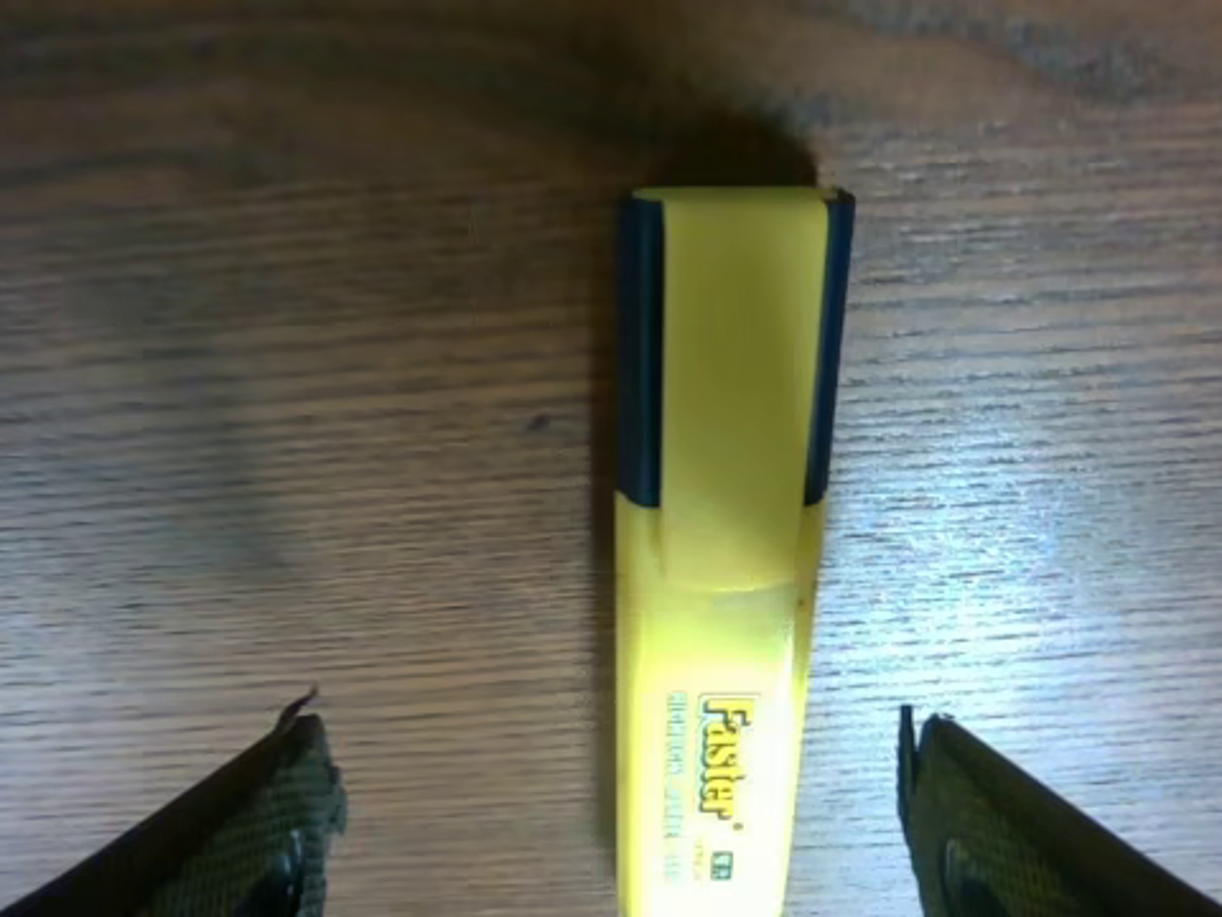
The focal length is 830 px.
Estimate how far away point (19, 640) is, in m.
0.117
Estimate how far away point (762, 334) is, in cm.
8.3
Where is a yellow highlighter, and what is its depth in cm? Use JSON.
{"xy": [737, 253], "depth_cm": 8.0}
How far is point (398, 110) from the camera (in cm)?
8.9
